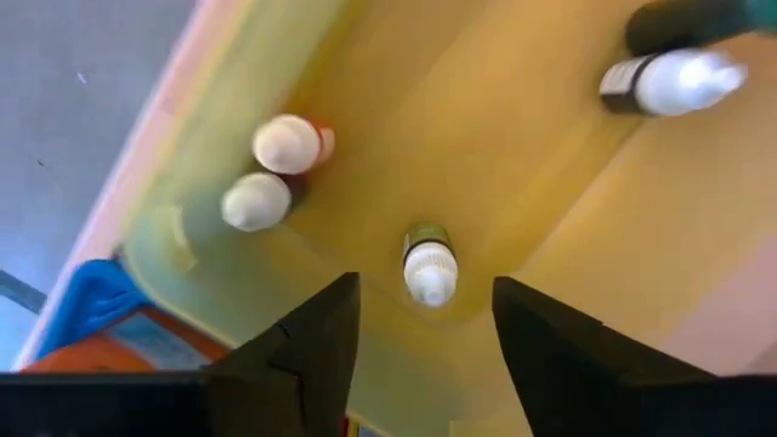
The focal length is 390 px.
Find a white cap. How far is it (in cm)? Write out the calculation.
Position in the image: (257, 199)
Edge pixels: (236, 182), (277, 223)
Apparent span = √((277 - 236)² + (223 - 182)²) = 58 px
Actual span ≈ 1.7 cm
Depth = focal length × actual span / apparent span = 390 × 1.7 / 58 = 11.4 cm
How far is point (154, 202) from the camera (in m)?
0.097
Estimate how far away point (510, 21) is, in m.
0.139
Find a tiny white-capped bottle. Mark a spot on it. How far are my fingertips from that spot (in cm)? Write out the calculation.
Where the fingertips would meet: pixel (428, 290), depth ≈ 11.0 cm
Tiny white-capped bottle: pixel (293, 140), depth ≈ 11.2 cm
Forward = object depth - fingertip depth = 11.2 - 11.0 = 0.2 cm
Right of the fingertips ≈ -3.8 cm
Down from the fingertips ≈ -4.2 cm
Straight-line distance = √(forward² + right² + down²) = √(0.2² + (-3.8)² + (-4.2)²) = 5.7 cm
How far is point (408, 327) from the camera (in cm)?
17.3
